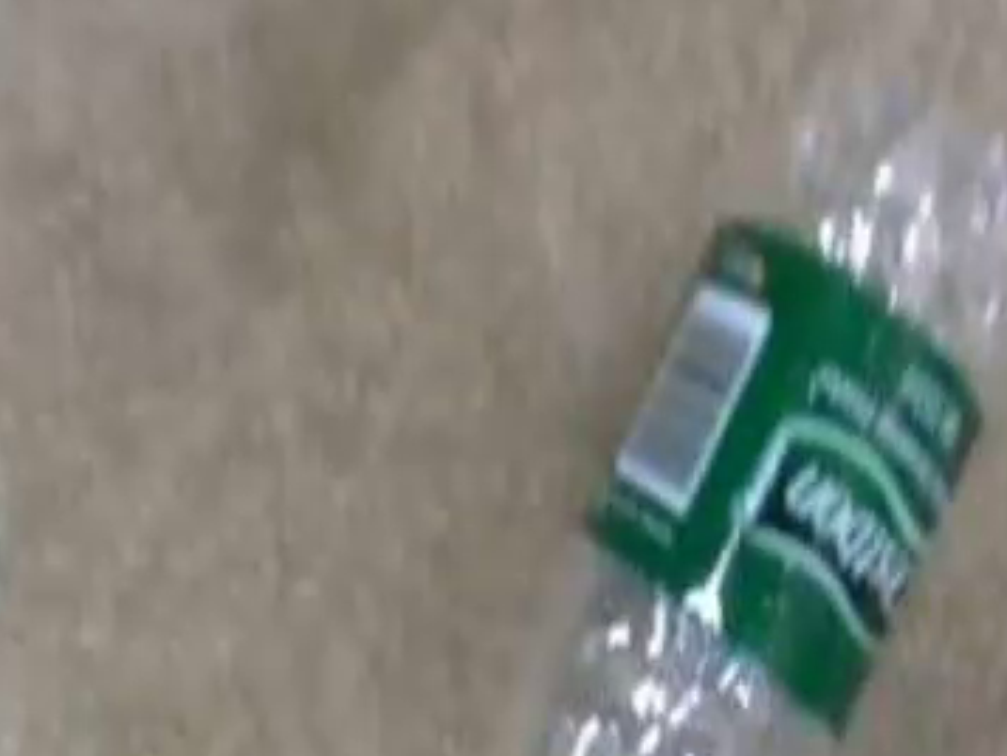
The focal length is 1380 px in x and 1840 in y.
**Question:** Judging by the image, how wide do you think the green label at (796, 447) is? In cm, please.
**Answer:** 5.6

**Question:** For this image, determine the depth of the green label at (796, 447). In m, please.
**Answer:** 0.245

